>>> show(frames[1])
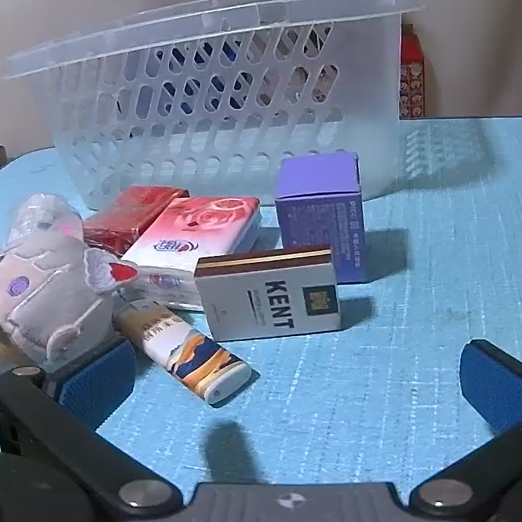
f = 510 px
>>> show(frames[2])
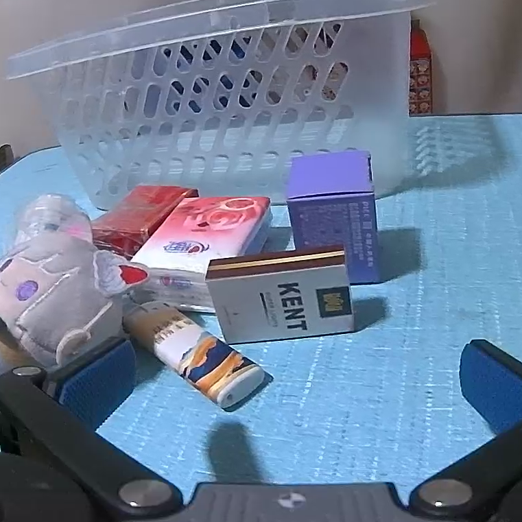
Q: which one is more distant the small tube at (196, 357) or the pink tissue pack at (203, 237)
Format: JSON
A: {"value": "pink tissue pack"}
